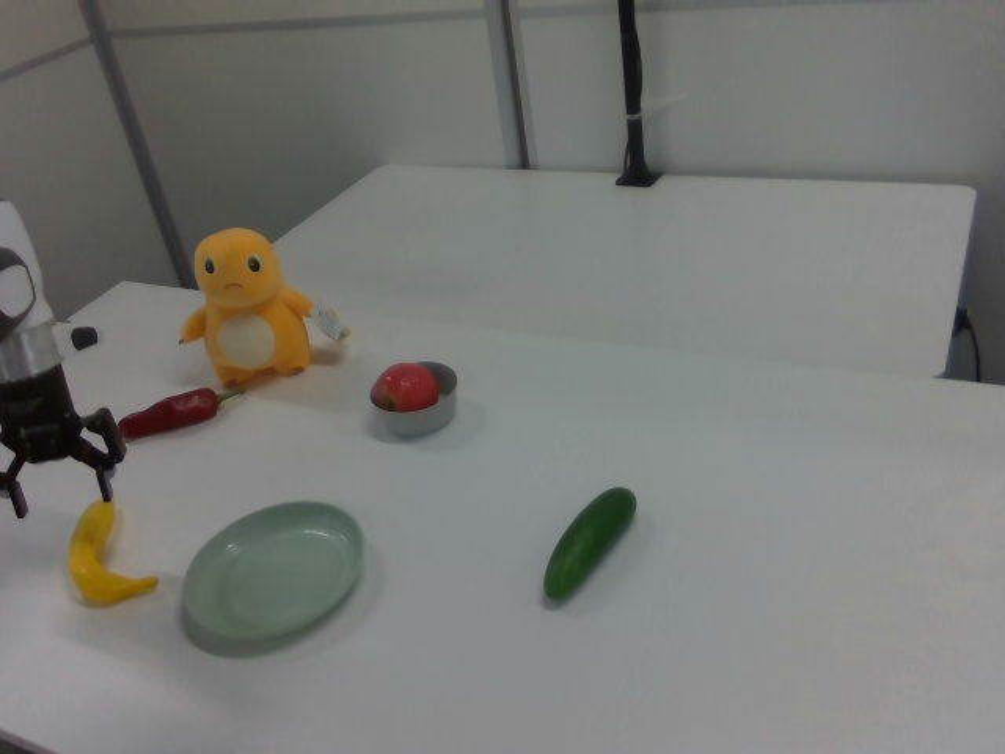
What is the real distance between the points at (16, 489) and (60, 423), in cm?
9.6
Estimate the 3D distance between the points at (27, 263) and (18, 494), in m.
0.27
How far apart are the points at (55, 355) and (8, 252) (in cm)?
12.4
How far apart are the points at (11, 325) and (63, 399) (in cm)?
13.8
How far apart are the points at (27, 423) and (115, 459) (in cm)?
10.0
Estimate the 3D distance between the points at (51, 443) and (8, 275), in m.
0.21
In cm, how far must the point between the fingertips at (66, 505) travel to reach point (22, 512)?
4.5
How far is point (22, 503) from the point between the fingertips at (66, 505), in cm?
4.5
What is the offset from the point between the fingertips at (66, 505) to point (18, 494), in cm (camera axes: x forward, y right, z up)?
-2.2, -4.4, 1.5
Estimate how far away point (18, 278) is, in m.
0.92
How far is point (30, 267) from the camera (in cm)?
97.4
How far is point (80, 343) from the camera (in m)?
1.04
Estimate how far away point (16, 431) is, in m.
1.03
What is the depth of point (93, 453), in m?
1.07
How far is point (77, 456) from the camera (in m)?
1.05
